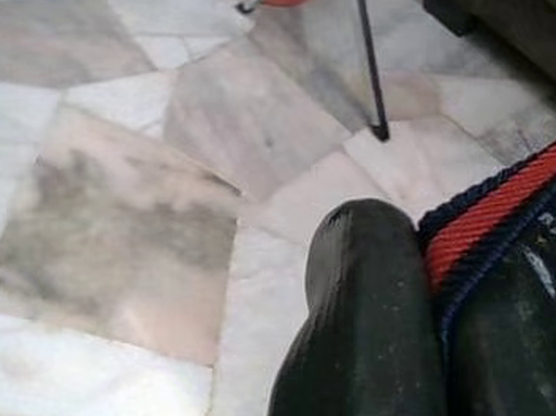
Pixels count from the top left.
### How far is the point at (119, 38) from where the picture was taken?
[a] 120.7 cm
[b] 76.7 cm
[a]

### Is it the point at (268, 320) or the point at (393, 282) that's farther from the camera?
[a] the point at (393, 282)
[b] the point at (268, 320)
[b]

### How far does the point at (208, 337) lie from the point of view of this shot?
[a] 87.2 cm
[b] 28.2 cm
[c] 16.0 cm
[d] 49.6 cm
[a]

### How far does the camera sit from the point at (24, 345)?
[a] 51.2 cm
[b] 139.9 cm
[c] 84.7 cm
[c]

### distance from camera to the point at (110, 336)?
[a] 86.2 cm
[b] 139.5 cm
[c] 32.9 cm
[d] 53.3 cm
[a]

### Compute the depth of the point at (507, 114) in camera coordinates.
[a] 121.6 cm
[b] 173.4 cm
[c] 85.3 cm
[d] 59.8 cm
[a]

